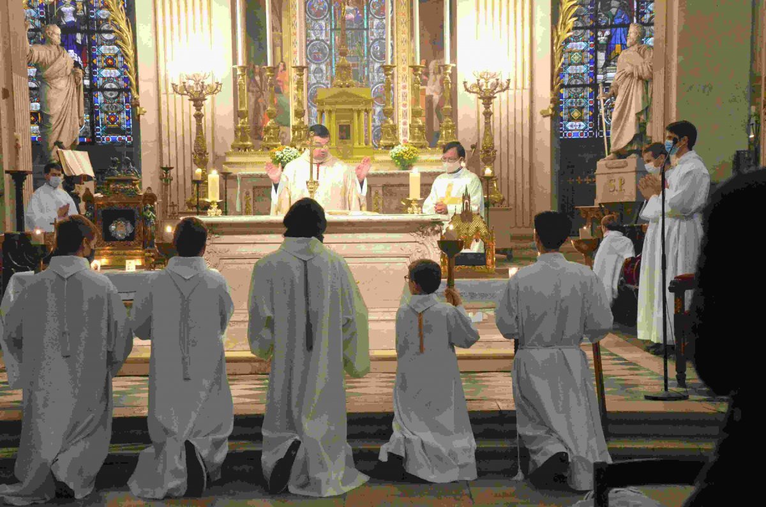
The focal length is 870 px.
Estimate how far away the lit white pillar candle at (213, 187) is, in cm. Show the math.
Endpoints: (214, 169), (213, 201)
Physical span ~ 30.0 cm
Span in pixels = sqrt((214 - 213)**2 + (201 - 169)**2) = 32 px
Depth = focal length * physical span / span in pixels = 870 * 30.0 / 32 = 815.6 cm
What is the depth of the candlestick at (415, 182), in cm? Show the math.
Endpoints: (415, 168), (414, 199)
Physical span ~ 30.0 cm
Span in pixels = sqrt((415 - 414)**2 + (199 - 168)**2) = 31 px
Depth = focal length * physical span / span in pixels = 870 * 30.0 / 31 = 841.9 cm
